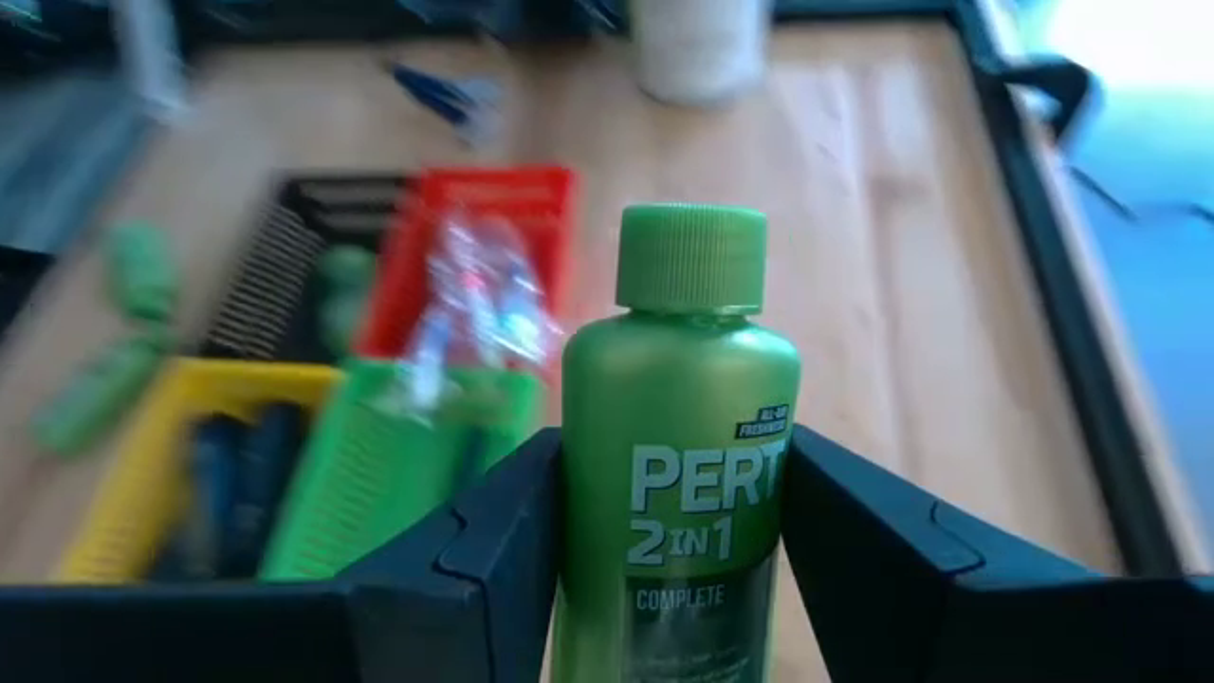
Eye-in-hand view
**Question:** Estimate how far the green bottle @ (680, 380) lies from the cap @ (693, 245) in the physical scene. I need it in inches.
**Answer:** 0.7 in

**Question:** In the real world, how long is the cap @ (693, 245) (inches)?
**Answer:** 0.8 in

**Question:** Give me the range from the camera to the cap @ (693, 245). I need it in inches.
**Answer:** 3.4 in

